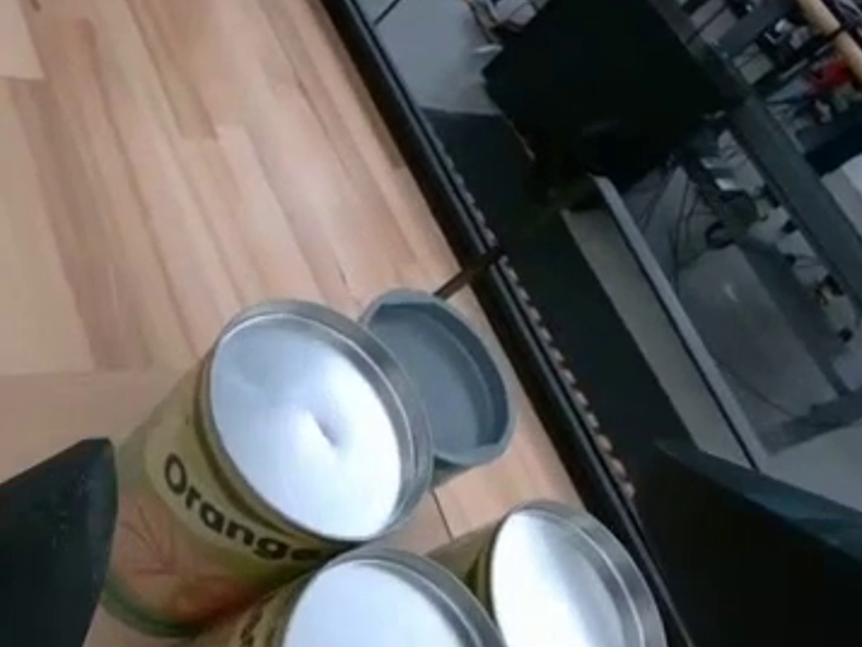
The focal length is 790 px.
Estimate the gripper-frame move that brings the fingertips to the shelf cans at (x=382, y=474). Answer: Right 0.7 centimeters, down 5.3 centimeters and forward 8.8 centimeters.
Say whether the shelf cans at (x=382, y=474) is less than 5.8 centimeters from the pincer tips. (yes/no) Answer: No.
